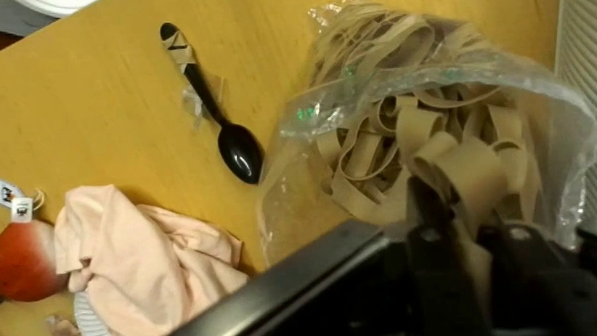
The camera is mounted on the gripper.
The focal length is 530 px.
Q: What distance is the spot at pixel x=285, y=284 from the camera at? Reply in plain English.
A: The camera sees the spot at pixel x=285, y=284 at a depth of 107 millimeters.
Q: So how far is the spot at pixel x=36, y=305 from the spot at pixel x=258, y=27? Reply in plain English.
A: Taking depth into account, the spot at pixel x=36, y=305 and the spot at pixel x=258, y=27 are 449 millimeters apart.
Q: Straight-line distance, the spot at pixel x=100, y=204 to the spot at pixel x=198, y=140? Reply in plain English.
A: The straight-line distance between the spot at pixel x=100, y=204 and the spot at pixel x=198, y=140 is 105 millimeters.
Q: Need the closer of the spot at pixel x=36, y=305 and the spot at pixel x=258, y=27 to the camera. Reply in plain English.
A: Checking the spot at pixel x=36, y=305 against the spot at pixel x=258, y=27, the one with less depth is the spot at pixel x=258, y=27.
